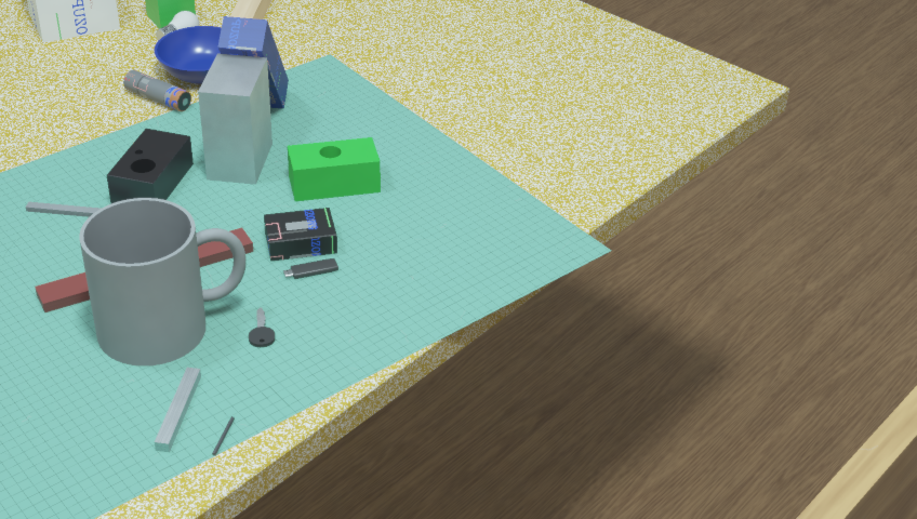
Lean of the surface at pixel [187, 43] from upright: 35°
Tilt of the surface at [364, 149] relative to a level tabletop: 0°
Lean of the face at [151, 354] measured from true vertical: 0°
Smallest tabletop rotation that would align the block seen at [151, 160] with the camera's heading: 13°
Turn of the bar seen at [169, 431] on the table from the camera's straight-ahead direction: 6°
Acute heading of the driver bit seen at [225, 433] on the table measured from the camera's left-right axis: 77°
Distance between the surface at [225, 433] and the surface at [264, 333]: 4 inches
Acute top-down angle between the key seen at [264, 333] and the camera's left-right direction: 73°
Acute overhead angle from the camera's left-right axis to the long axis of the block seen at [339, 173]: 13°
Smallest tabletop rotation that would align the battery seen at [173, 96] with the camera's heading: 59°
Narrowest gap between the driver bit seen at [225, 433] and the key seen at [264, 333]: 3 inches
